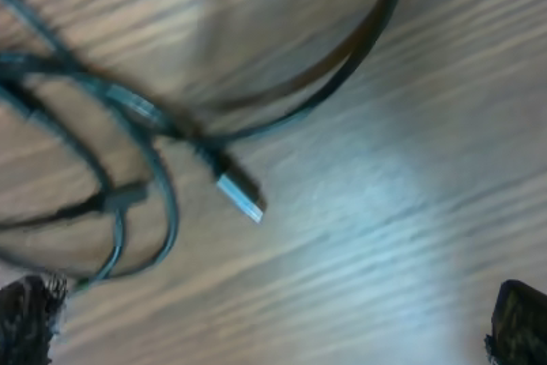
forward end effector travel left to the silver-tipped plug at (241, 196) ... 10.0 centimeters.
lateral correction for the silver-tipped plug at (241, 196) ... Left.
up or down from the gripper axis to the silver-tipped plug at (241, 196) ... Down.
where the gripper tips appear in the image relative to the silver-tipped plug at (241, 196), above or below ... Below.
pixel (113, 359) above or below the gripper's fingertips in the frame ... Below.
